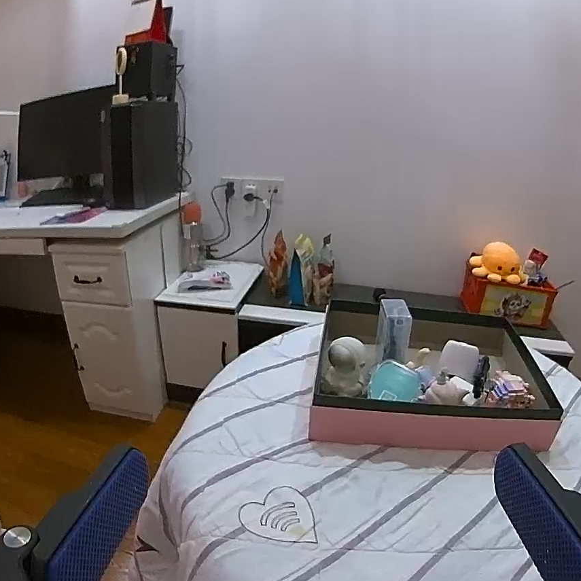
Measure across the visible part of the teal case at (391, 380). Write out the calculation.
True size ≈ 5.7 cm
Endpoints: (370, 378), (421, 384)
Size in pixels = √((421 - 370)² + (384 - 378)²) = 51 px
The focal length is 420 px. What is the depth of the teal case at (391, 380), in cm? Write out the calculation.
Depth = focal length × true size / size in pixels = 420 × 5.7 / 51 = 46.9 cm
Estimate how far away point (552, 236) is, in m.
1.45
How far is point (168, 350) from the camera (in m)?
1.43
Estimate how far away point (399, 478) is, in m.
0.38
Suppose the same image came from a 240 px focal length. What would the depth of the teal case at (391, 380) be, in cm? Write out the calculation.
Depth = focal length × true size / size in pixels = 240 × 5.7 / 51 = 26.8 cm
